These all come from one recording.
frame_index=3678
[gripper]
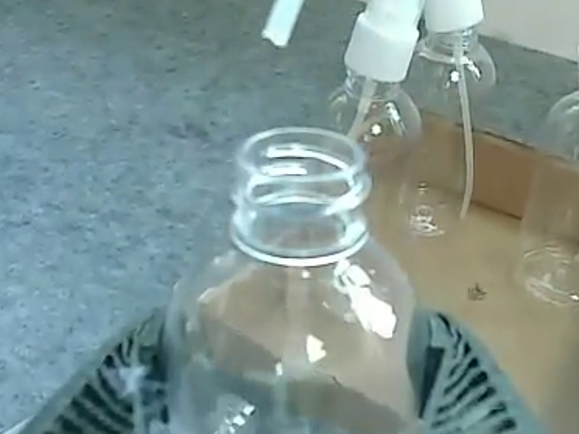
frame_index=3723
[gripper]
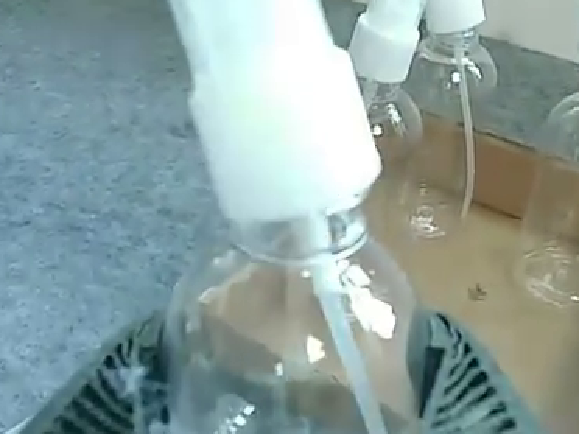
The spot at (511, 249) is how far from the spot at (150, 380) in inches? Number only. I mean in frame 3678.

9.9

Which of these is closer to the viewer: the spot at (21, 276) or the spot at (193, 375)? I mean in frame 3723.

spot at (193, 375)

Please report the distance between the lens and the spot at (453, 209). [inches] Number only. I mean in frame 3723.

13.4

